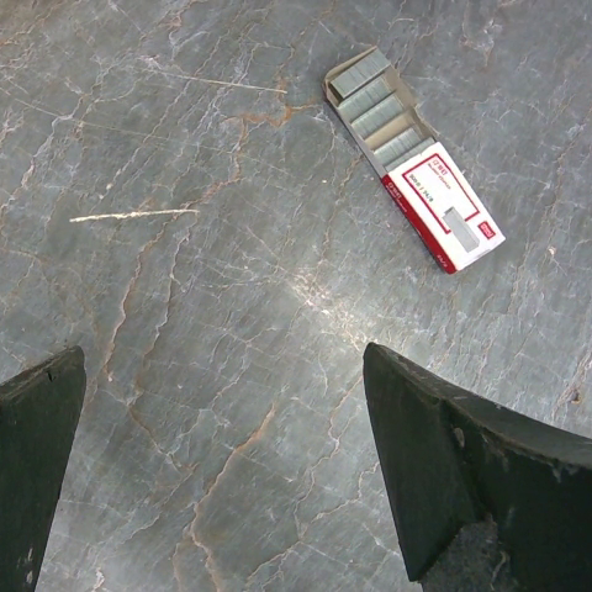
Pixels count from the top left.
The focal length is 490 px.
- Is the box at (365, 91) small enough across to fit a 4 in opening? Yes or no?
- Yes
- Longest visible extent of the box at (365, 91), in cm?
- 13.5 cm
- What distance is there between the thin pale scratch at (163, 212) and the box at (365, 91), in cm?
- 14.2 cm
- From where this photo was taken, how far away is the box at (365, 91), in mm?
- 288 mm
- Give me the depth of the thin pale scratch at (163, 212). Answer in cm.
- 26.8 cm
